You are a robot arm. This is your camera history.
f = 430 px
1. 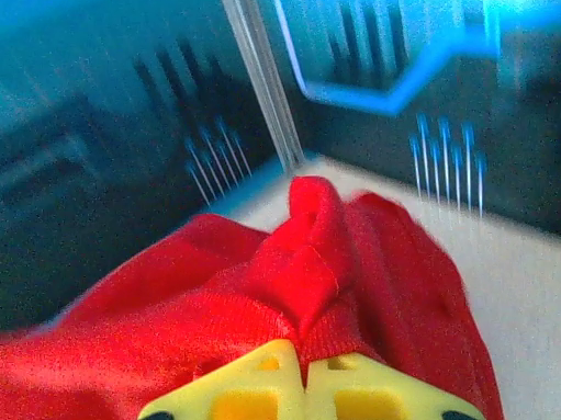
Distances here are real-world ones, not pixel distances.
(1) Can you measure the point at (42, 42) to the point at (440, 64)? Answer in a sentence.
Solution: I get 54.7 cm.
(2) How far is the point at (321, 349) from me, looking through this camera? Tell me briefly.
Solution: About 8.2 cm.
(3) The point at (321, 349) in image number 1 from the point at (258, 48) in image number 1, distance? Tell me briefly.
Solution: 78.7 cm
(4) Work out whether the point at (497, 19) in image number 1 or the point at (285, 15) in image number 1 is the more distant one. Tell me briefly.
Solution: Looks like the point at (285, 15) in image number 1.
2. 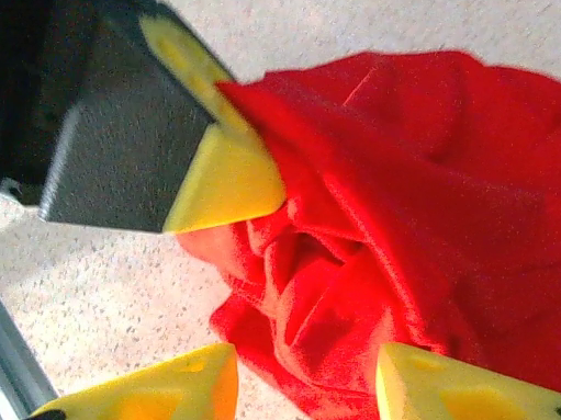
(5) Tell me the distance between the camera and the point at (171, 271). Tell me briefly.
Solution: 35.4 cm or so.
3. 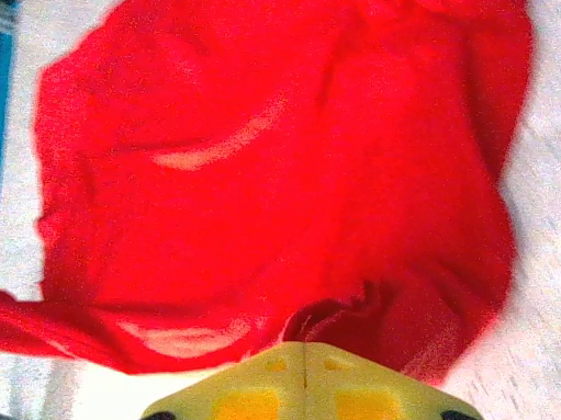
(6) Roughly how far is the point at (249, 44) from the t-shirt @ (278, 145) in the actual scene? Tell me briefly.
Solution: Looks like 10.3 cm.
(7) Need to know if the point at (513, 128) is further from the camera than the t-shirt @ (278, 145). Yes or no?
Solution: No.
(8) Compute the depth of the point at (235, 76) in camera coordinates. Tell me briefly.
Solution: Approximately 38.0 cm.
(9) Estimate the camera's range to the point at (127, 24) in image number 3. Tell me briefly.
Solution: Roughly 52.0 cm.
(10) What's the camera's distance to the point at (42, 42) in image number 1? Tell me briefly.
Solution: 61.0 cm or so.
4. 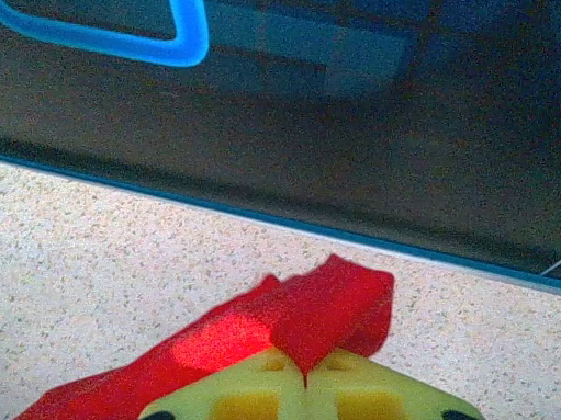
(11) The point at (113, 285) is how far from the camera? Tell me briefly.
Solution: Around 32.9 cm.
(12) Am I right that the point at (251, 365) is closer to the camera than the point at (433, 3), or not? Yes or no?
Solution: Yes.
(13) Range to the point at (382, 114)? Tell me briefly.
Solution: Close to 23.1 cm.
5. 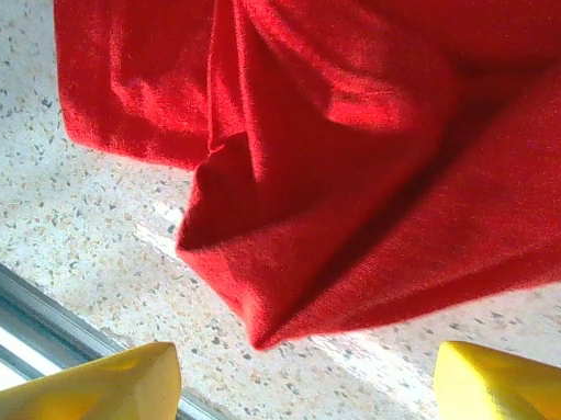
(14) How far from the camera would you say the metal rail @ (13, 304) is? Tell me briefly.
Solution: Roughly 23.2 cm from the viewpoint.
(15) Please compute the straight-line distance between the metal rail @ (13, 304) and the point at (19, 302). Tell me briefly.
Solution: Approximately 0.4 cm.
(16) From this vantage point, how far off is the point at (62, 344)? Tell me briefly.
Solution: About 22.9 cm.
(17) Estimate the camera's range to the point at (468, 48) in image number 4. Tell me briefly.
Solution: 18.2 cm from the camera.
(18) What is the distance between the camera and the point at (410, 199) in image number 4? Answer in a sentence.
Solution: I'd say 29.5 cm.
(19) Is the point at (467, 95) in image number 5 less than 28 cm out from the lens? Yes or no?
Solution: Yes.
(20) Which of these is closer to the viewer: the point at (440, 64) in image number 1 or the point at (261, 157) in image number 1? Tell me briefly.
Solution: Going with the point at (440, 64) in image number 1.
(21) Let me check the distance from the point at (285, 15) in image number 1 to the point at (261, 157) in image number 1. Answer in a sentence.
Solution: That's roughly 29.7 cm.
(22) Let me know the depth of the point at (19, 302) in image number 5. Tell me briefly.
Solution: Estimated at 23.1 cm.
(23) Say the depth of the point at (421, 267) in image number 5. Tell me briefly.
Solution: Estimated at 11.7 cm.
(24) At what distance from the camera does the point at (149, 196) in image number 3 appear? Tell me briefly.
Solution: Depth: 43.9 cm.
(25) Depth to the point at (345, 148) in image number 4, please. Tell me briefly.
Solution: About 26.5 cm.
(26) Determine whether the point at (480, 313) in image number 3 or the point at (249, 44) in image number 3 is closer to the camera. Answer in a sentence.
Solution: The point at (480, 313) in image number 3 is nearer the lens.
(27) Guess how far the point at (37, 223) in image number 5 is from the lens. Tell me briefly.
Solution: About 22.1 cm.
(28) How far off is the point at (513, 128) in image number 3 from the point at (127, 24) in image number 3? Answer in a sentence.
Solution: They're about 46.1 cm apart.
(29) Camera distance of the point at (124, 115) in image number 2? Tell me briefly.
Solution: Roughly 10.5 cm.
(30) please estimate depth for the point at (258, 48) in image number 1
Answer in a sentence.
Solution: It's about 79.6 cm away.
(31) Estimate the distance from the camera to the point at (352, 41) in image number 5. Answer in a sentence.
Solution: The camera is 13.6 cm from the point at (352, 41) in image number 5.
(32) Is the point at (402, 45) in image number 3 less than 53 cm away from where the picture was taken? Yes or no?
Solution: Yes.
